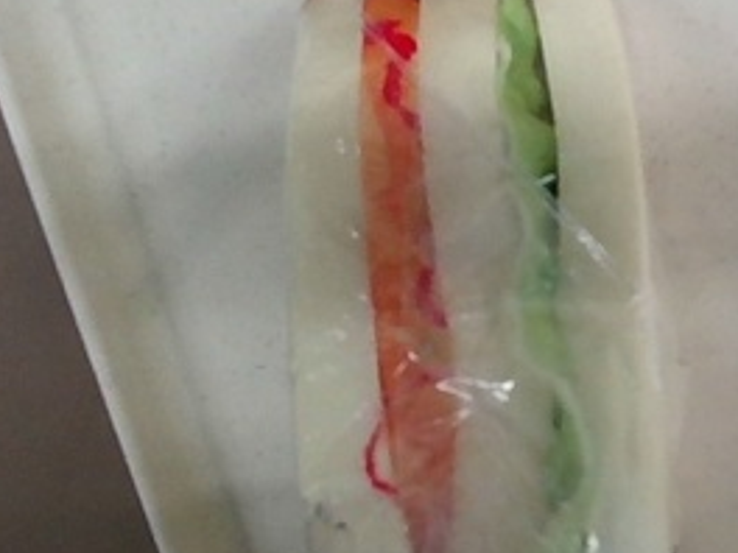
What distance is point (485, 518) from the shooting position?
4.97 inches

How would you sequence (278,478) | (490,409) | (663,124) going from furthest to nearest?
(278,478)
(663,124)
(490,409)

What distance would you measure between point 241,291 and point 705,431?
89 mm

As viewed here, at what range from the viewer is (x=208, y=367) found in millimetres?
218

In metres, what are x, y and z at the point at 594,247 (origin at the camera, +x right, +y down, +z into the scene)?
(0.028, -0.004, 0.130)

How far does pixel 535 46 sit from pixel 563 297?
1.44 inches

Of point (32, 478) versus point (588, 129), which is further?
point (32, 478)

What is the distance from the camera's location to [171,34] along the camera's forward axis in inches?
7.73

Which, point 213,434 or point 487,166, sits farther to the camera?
point 213,434

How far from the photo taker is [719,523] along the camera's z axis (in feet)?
0.633

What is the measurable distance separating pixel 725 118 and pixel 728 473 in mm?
65

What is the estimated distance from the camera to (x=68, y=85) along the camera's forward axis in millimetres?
205

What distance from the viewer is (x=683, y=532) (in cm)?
19.6

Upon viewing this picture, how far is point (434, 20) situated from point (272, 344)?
0.086m

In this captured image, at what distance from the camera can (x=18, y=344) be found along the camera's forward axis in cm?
23.6

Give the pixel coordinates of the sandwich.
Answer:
[473,423]

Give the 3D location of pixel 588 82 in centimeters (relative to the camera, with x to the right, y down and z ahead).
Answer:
(2.8, -2.5, 13.7)

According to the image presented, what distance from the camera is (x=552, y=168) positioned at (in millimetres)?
138
